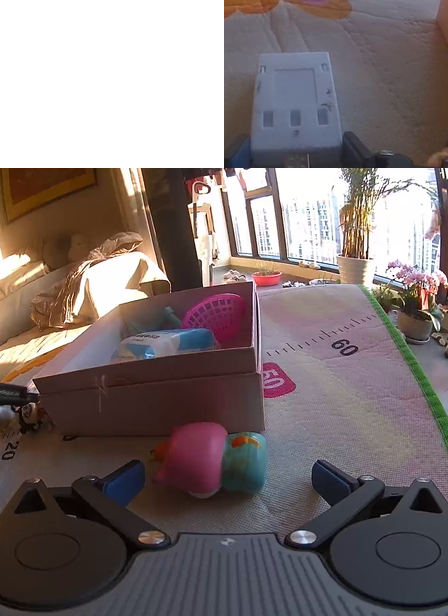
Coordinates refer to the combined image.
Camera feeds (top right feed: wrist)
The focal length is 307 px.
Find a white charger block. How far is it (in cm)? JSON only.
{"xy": [296, 106], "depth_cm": 15.2}
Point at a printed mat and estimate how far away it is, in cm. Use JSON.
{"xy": [375, 59], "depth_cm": 22.6}
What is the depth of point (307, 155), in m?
0.137
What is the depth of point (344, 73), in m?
0.215
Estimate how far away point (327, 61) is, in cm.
17.5
